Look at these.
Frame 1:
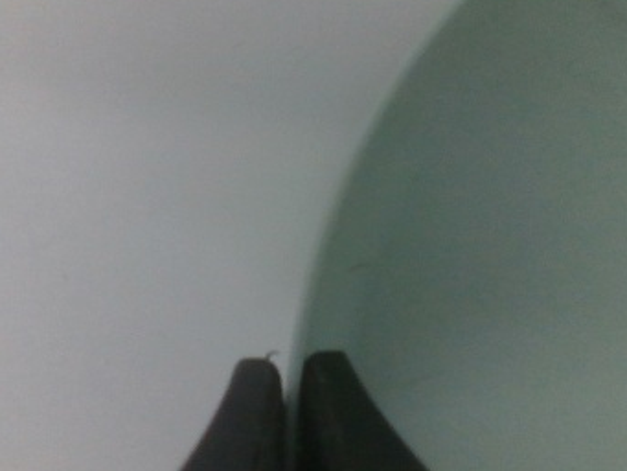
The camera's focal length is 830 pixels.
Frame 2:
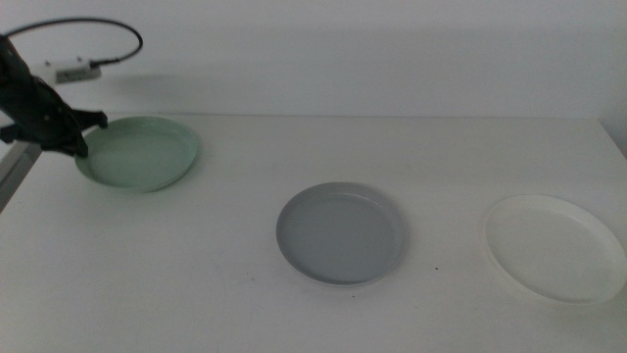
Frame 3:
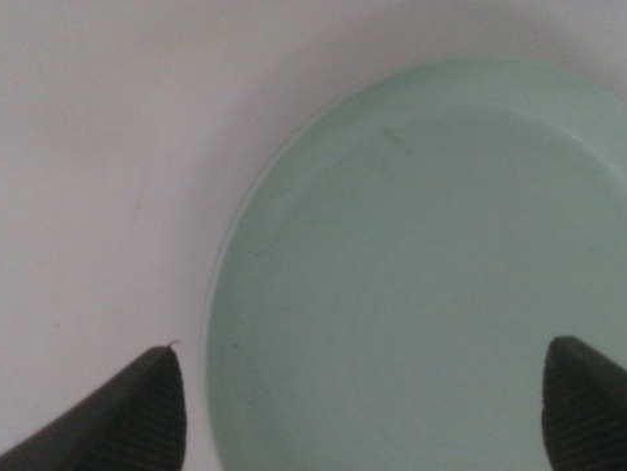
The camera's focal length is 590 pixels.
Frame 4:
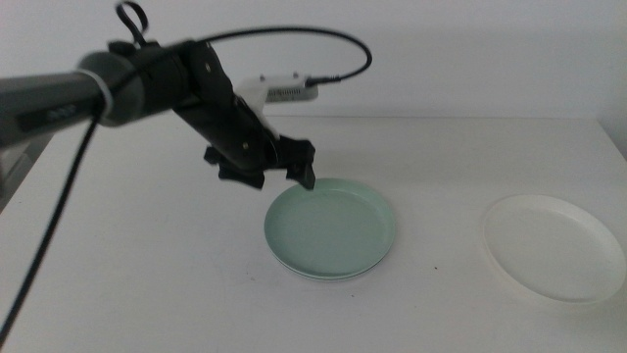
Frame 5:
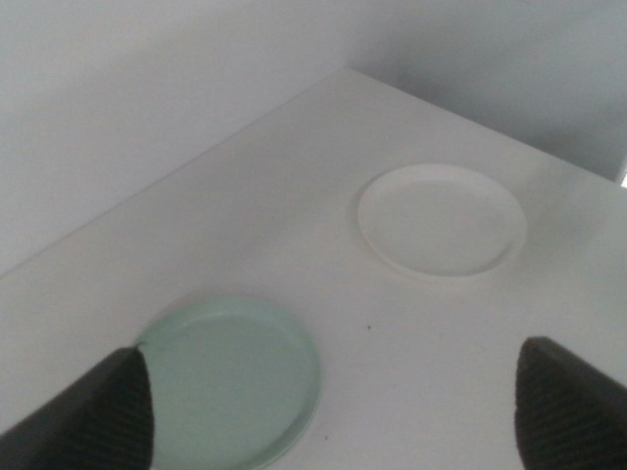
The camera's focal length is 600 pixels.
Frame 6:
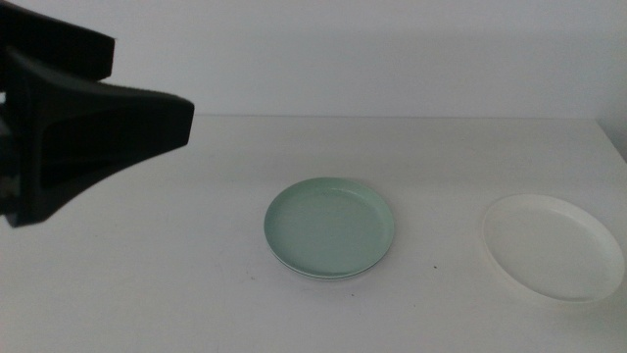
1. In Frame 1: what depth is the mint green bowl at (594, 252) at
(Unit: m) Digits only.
0.156
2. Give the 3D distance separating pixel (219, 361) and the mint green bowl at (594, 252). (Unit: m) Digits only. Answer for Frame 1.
0.071
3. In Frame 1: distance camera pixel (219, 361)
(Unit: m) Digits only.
0.154
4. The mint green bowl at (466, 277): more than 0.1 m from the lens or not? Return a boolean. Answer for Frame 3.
true
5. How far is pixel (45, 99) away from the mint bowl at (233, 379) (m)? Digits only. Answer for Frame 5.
0.335
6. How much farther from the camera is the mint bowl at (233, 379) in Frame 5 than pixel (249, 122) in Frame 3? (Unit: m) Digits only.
0.391
